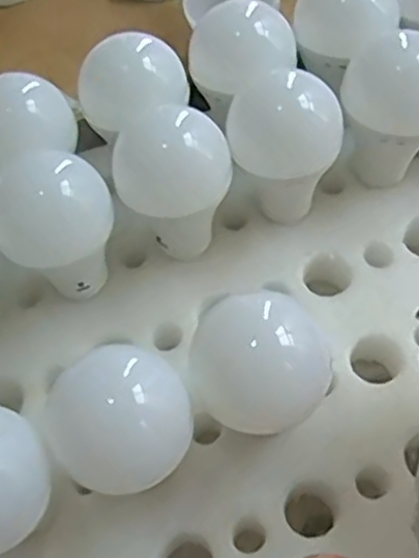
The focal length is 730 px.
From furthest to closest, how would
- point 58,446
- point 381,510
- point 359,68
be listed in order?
point 359,68 > point 381,510 > point 58,446

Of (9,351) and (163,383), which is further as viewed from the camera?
(9,351)

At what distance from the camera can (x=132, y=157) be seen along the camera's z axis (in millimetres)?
390

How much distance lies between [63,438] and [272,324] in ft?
0.349

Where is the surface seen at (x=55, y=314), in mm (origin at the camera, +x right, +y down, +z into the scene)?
(-95, 22, 443)

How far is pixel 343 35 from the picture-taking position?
1.450 feet

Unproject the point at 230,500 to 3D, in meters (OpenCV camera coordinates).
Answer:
(0.011, 0.115, 0.378)

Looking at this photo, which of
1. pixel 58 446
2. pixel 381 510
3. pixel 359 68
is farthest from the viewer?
pixel 359 68

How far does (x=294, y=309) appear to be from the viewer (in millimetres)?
340

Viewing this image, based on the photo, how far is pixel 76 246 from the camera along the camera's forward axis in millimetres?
390

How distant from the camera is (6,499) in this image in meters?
0.310

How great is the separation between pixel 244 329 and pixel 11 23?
1.131 feet

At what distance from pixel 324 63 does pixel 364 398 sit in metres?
0.210

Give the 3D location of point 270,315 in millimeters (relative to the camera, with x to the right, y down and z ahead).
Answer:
(28, 17, 337)

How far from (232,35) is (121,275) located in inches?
6.35

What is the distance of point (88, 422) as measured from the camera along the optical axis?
31.9 cm

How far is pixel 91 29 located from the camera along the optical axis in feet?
1.756

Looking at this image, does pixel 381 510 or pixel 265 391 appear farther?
pixel 381 510

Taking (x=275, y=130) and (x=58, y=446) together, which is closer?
(x=58, y=446)

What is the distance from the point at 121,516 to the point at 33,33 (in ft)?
1.175

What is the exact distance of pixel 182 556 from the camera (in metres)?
0.404

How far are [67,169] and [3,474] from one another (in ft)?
0.529

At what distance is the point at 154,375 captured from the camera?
0.330m
